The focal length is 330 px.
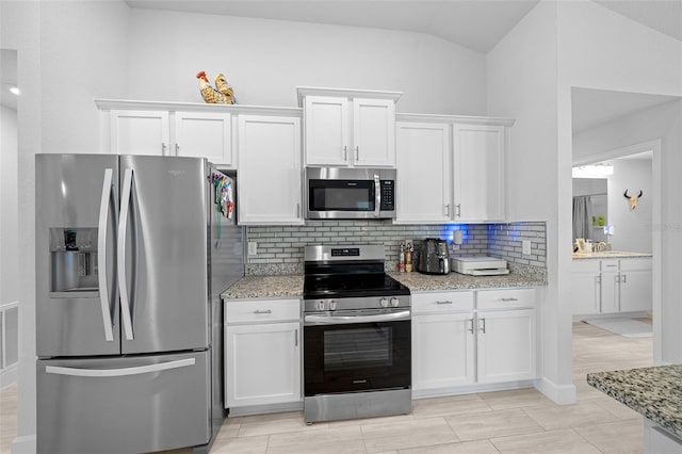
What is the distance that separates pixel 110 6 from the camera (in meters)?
2.61

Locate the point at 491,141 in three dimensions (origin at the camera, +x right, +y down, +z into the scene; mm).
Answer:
(1385, -788, 2988)

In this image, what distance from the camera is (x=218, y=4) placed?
2.89 m

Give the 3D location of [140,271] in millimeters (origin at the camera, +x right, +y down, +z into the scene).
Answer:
(-1143, 252, 1851)

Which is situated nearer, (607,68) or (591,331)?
(607,68)

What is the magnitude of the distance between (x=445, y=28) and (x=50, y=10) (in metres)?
3.10

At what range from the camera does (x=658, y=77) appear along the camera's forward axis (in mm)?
2643

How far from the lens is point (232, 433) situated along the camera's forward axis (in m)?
2.18

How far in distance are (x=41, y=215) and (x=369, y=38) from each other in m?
3.01

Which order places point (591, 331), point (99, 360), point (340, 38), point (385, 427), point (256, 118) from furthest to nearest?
1. point (591, 331)
2. point (340, 38)
3. point (256, 118)
4. point (385, 427)
5. point (99, 360)

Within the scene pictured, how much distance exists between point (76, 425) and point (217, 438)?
2.60 ft

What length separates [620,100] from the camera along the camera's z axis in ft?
9.21

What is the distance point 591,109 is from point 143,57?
4.20 meters

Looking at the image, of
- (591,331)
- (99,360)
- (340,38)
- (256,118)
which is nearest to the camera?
(99,360)

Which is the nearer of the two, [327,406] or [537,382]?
[327,406]

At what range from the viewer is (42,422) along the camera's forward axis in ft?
5.93

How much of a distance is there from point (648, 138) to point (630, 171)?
108 inches

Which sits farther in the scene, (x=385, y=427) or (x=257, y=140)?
(x=257, y=140)

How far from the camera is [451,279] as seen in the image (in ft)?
8.75

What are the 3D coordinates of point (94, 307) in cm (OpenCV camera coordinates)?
(-137, 45, 181)

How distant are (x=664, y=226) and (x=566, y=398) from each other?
1870 mm

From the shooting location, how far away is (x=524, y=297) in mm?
2637

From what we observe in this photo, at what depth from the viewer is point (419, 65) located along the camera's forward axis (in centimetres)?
330
